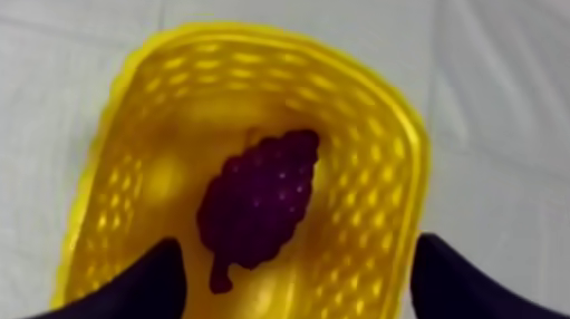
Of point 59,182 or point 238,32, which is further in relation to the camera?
point 59,182

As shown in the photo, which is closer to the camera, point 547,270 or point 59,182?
point 59,182

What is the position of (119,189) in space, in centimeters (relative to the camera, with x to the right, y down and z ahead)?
(-9.3, 1.7, 23.1)

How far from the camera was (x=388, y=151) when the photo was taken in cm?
25.7

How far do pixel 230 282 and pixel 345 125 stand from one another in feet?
0.437

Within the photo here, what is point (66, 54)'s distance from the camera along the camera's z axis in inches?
11.46

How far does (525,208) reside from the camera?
36.9 cm

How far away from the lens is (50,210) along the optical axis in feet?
0.915

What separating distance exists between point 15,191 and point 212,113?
16.0 centimetres

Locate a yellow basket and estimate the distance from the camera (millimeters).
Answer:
(386, 168), 261 millimeters

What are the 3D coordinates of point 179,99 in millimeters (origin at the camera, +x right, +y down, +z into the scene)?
(-67, -38, 267)

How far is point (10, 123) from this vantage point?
0.277m

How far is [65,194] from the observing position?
282mm

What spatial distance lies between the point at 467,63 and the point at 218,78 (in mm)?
242

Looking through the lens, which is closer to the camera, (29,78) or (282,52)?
(282,52)

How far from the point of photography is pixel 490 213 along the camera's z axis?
35.9 centimetres

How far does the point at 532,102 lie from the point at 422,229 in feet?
0.606

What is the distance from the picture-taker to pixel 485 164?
362 millimetres
